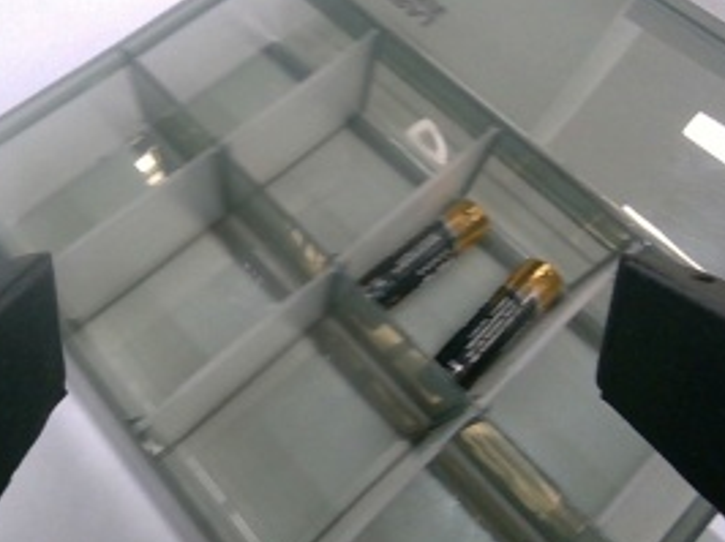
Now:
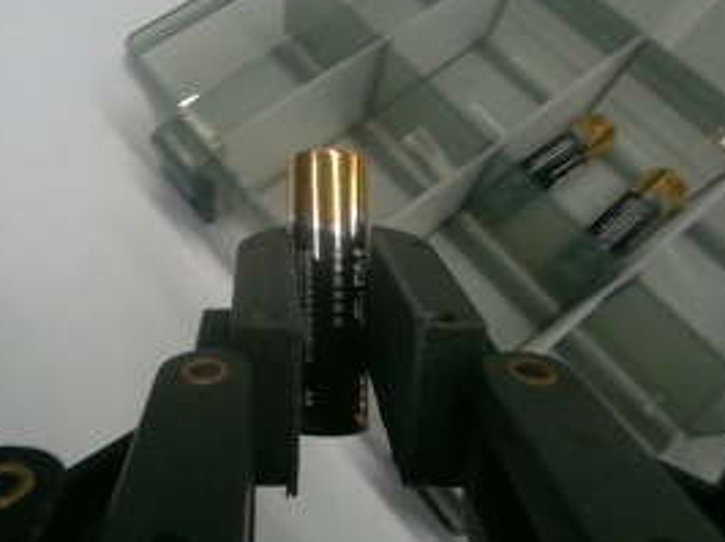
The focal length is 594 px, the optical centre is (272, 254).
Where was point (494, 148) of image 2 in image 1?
[336, 266]
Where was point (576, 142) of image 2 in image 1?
[443, 236]
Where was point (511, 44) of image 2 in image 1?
[386, 121]
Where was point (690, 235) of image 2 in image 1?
[574, 329]
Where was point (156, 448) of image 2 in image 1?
on the gripper
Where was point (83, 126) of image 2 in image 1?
out of view
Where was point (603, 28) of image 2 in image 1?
[465, 113]
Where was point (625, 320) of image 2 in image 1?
[486, 448]
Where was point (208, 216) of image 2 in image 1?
hidden
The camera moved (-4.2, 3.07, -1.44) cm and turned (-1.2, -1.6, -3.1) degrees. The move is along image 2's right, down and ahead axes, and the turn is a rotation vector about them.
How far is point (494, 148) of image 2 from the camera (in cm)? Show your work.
In image 1: (336, 266)
Lens distortion: small
Corrected for the turn = (336, 266) rotated by (1.2, 1.6, 3.1) degrees = (352, 257)
Disparity in x = 352 - 494 = -142 px
Pixels from centre = 352 - 272 = 80 px
Depth = (focal length · move right - pixels from centre · move ahead) / disparity = (594 · (-4.2) - 80 · (-1.44)) / (-142) = (-2494.8 - (-115.2)) / (-142) = -2379.6 / (-142) = 16.8 cm
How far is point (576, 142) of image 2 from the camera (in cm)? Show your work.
In image 1: (443, 236)
Lens distortion: small
Corrected for the turn = (443, 236) rotated by (1.2, 1.6, 3.1) degrees = (462, 233)
Disparity in x = 462 - 576 = -114 px
Pixels from centre = 462 - 272 = 190 px
Depth = (focal length · move right - pixels from centre · move ahead) / disparity = (594 · (-4.2) - 190 · (-1.44)) / (-114) = (-2494.8 - (-273.6)) / (-114) = -2221.2 / (-114) = 19.5 cm
